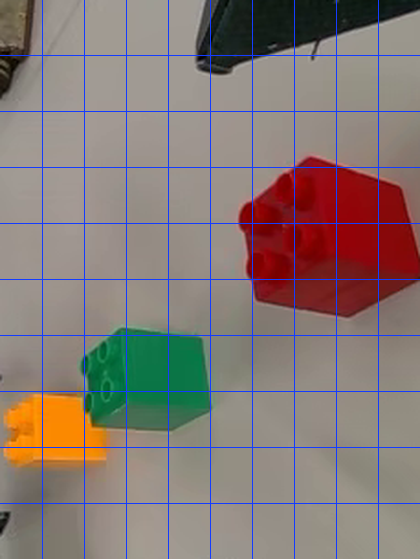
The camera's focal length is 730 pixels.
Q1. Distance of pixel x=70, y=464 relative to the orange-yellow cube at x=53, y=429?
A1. A straight line from the orange-yellow cube at x=53, y=429 to pixel x=70, y=464 would be 1.1 inches long.

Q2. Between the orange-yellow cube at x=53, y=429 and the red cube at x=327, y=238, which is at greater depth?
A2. Comparing the red cube at x=327, y=238 and the orange-yellow cube at x=53, y=429, the more distant object is the orange-yellow cube.

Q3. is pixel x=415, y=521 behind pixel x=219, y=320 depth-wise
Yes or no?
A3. no

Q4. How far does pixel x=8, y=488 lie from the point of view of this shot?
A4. The depth at pixel x=8, y=488 is 17.5 inches.

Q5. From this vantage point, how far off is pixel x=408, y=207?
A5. From the viewpoint of this photo, pixel x=408, y=207 is 8.6 inches away.

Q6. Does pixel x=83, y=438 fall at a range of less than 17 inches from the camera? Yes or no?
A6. yes

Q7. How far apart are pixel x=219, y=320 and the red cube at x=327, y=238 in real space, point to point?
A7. The red cube at x=327, y=238 lies at a distance from pixel x=219, y=320 of about 4.1 inches.

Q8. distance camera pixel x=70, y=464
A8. Relative to the camera, pixel x=70, y=464 sits at a depth of 14.0 inches.

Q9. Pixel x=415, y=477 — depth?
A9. The z-distance from the camera to pixel x=415, y=477 is 7.9 inches.

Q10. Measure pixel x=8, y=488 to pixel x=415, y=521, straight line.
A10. The actual distance between pixel x=8, y=488 and pixel x=415, y=521 is close to 12.4 inches.

